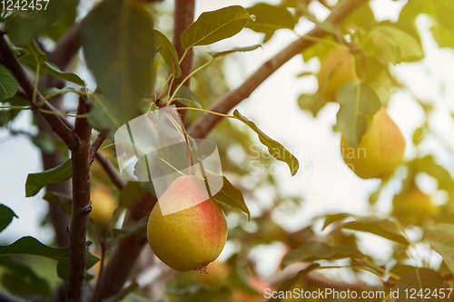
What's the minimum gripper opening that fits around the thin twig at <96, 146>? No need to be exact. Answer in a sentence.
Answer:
The width across the thin twig at <96, 146> works out to 7 millimetres.
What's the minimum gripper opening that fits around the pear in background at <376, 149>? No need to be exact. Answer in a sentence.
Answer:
The width across the pear in background at <376, 149> works out to 71 millimetres.
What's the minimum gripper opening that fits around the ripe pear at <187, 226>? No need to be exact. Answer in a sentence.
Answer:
The width across the ripe pear at <187, 226> works out to 64 millimetres.
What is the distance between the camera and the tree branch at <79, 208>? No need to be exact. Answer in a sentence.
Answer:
The distance from the camera to the tree branch at <79, 208> is 368 millimetres.
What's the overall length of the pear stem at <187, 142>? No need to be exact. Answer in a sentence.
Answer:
In real life, the pear stem at <187, 142> is about 48 millimetres long.
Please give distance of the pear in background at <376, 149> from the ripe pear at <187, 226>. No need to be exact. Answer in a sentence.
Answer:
The distance from the pear in background at <376, 149> to the ripe pear at <187, 226> is 262 millimetres.
